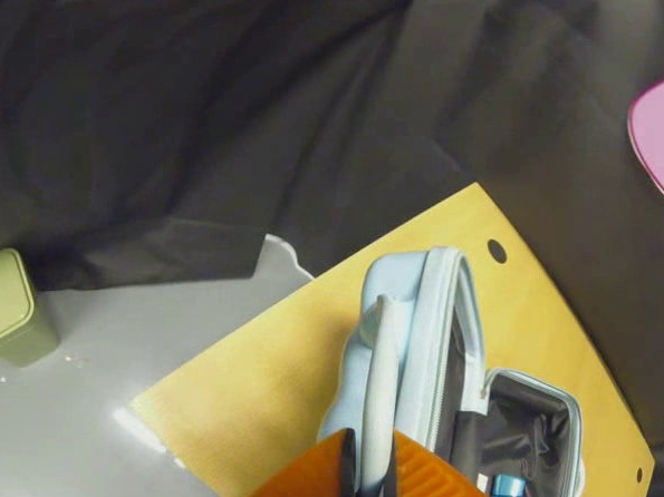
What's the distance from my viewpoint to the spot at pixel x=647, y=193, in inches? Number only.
18.7
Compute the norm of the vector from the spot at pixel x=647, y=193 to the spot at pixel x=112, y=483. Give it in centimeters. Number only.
142.9
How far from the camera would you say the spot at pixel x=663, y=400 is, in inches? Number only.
21.1
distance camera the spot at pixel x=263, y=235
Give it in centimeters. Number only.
111.8
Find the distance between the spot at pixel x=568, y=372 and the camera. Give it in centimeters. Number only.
56.0
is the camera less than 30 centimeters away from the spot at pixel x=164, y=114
no
